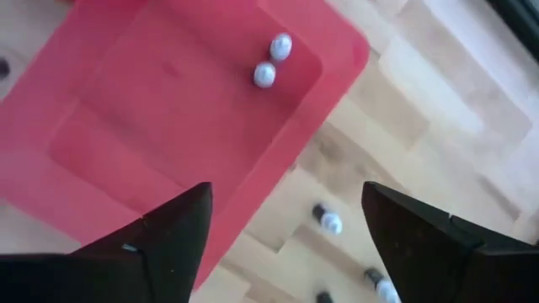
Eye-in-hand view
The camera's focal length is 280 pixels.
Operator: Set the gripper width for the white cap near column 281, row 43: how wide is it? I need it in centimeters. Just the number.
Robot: 1.8
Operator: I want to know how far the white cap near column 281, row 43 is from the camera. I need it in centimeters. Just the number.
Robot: 22.3
